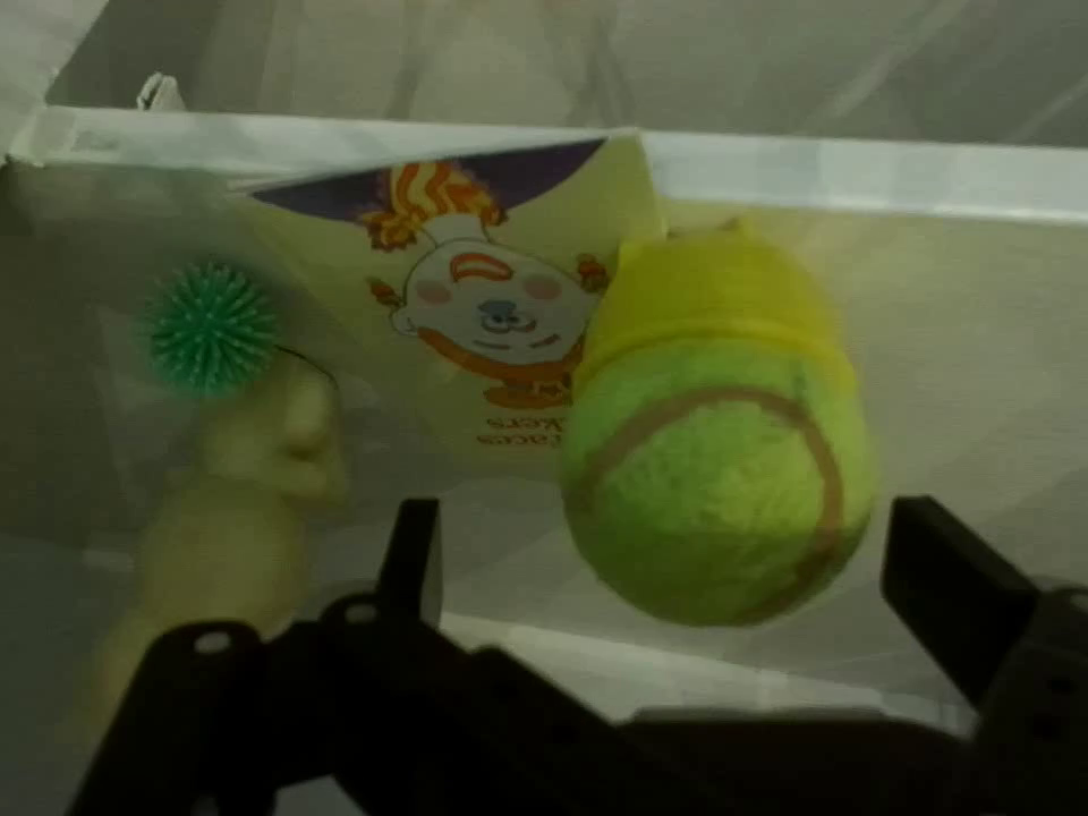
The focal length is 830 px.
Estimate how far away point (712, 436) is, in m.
0.148
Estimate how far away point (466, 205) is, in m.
0.190
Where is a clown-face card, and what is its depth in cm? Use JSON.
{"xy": [496, 306], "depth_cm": 22.3}
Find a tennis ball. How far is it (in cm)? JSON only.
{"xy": [719, 499], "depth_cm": 14.7}
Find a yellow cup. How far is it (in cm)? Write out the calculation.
Location: (723, 289)
Opposite edges: (599, 303), (828, 306)
Span in the image = sqrt((828 - 599)^2 + (306 - 303)^2) = 229 px
Actual span ≈ 4.8 cm
Distance from the camera = focal length * actual span / span in the image = 830 * 4.8 / 229 = 17.4 cm
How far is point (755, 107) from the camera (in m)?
0.472
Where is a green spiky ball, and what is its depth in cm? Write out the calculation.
Location: (211, 329)
Opposite edges: (190, 265), (232, 391)
Span in the image = sqrt((232 - 190)^2 + (391 - 265)^2) = 133 px
Actual span ≈ 3.8 cm
Distance from the camera = focal length * actual span / span in the image = 830 * 3.8 / 133 = 23.7 cm
